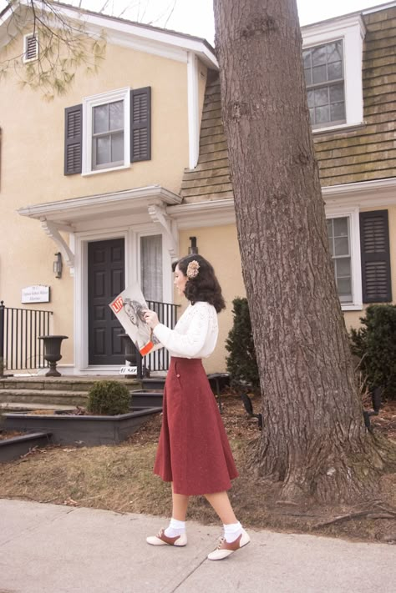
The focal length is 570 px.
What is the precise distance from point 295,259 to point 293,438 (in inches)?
49.6

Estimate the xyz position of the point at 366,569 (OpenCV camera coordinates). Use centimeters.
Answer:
(88, 142, 295)

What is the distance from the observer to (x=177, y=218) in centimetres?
899

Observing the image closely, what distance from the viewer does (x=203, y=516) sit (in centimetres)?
386

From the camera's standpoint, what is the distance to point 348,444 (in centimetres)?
389

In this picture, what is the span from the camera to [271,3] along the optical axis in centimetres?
416

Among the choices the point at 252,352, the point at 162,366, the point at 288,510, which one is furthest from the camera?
the point at 162,366

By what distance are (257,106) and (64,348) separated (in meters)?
6.58

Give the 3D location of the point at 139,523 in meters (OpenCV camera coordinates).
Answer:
(-0.40, 1.55, 3.85)

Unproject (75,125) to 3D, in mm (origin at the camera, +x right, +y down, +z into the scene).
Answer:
(-2208, -3090, 10195)

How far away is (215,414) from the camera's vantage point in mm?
3418

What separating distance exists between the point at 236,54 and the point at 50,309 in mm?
6675

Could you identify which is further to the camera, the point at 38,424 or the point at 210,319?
the point at 38,424

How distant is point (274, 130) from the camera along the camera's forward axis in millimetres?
4121

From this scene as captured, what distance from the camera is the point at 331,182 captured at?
8.04m

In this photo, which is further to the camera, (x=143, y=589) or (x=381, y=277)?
(x=381, y=277)

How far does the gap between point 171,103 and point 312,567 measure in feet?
26.5

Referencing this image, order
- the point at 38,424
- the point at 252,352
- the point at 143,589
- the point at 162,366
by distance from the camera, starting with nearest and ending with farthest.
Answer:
the point at 143,589 → the point at 38,424 → the point at 252,352 → the point at 162,366

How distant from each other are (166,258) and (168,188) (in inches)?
45.9

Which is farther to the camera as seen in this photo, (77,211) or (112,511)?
(77,211)

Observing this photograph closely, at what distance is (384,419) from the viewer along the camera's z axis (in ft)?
18.8

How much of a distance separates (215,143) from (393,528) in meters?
6.97

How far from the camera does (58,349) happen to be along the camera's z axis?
9.32 metres
